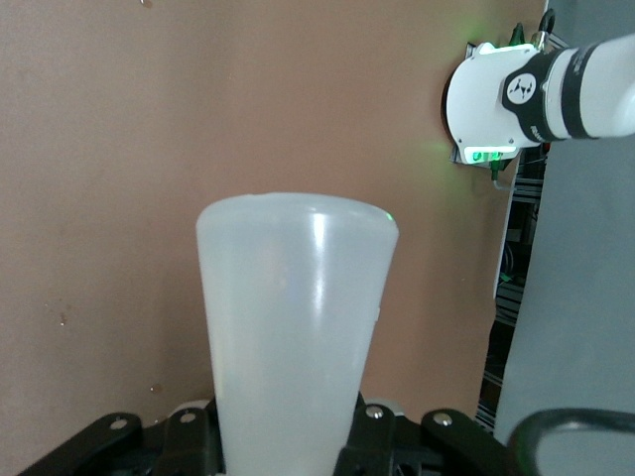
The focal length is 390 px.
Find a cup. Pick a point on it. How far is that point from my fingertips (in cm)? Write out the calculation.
Where the fingertips would meet: at (294, 379), depth ≈ 16.4 cm
Cup: at (296, 263), depth ≈ 10.9 cm
Forward = object depth − fingertip depth = 10.9 − 16.4 = -5.5 cm
Right of the fingertips ≈ 0.4 cm
Down from the fingertips ≈ -5.3 cm
Distance = √(forward² + right² + down²) = √((-5.5)² + 0.4² + (-5.3)²) = 7.6 cm
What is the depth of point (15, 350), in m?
0.34
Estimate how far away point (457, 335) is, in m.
0.73
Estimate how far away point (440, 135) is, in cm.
59.9
